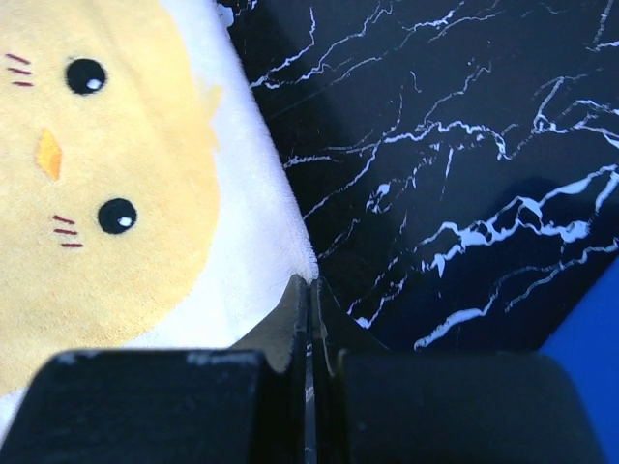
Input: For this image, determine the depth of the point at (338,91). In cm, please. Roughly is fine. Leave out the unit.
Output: 22
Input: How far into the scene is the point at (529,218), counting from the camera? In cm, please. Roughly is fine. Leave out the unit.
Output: 24
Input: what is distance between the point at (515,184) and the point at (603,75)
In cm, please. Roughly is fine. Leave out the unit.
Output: 9
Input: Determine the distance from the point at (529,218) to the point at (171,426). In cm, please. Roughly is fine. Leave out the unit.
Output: 26
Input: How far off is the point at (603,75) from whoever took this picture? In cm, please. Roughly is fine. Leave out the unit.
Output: 24
